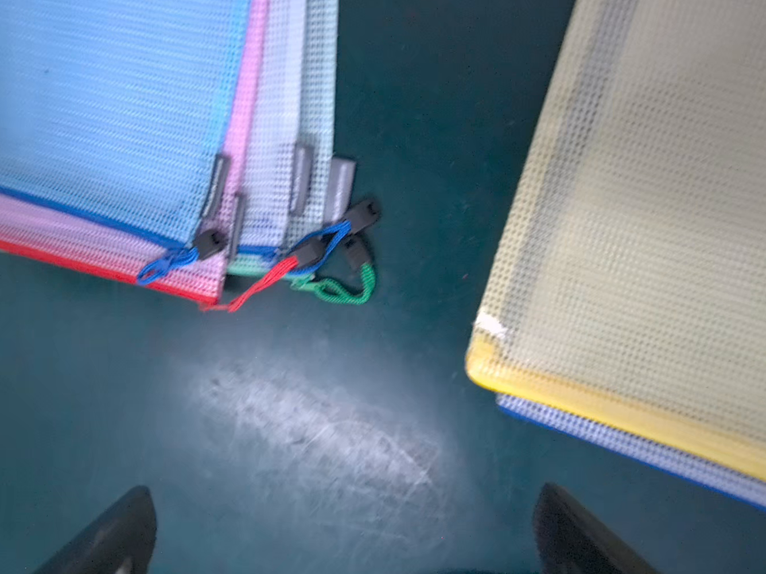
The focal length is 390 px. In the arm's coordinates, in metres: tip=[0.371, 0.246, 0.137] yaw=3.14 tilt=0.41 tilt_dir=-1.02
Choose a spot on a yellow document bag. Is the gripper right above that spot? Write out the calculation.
Yellow document bag: at (701, 220)
Where the gripper would land: (391, 364)
Gap right in the image ≈ 0.139 m
Gap up in the image ≈ 0.073 m
Image right, in the arm's axes = (cos(yaw), sin(yaw)) = (cos(3.14), sin(3.14)) = (-1.000, 0.002)
Image up, in the arm's axes = (-sin(yaw), cos(yaw)) = (-0.002, -1.000)
Move = gap right × image right + gap up × image up = 0.139 × (-1.000, 0.002) + 0.073 × (-0.002, -1.000) = (-0.139, -0.073) m
Target = tip + move = (0.371, 0.246) + (-0.139, -0.073) = (0.232, 0.173) m
Length of the move = √((-0.139)² + (-0.073)²) = 0.157 m
Lined up (within 0.02 m)? 0.157 ≥ 0.02, so no
